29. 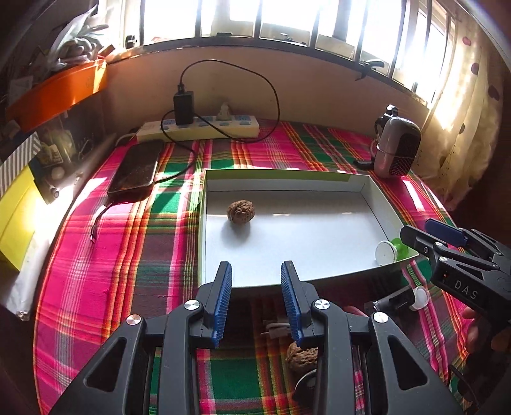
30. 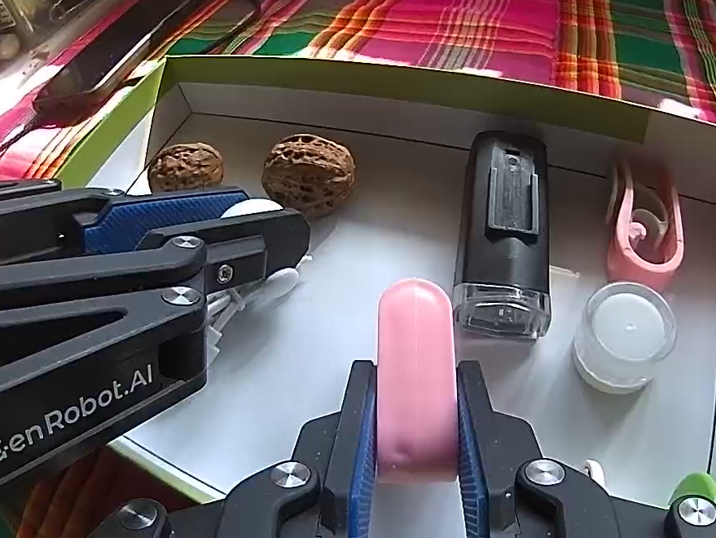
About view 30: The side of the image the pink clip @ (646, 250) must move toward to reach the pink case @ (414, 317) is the left.
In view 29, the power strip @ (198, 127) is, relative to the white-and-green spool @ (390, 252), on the left.
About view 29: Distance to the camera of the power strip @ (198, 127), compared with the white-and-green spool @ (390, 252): farther.
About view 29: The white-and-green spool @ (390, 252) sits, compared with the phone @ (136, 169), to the right in the photo.
